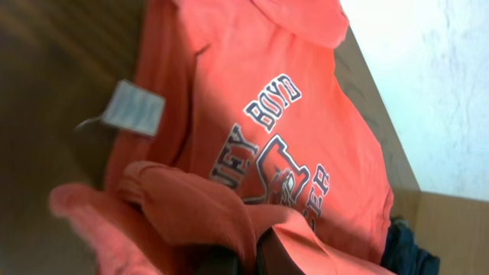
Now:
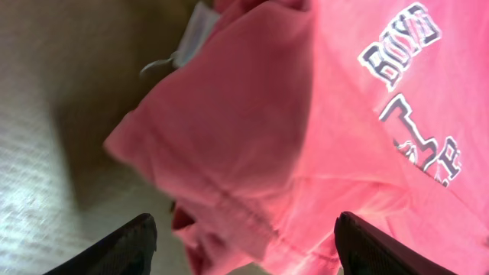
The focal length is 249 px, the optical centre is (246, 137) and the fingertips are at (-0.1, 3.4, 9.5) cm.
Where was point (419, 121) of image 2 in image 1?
[294, 153]
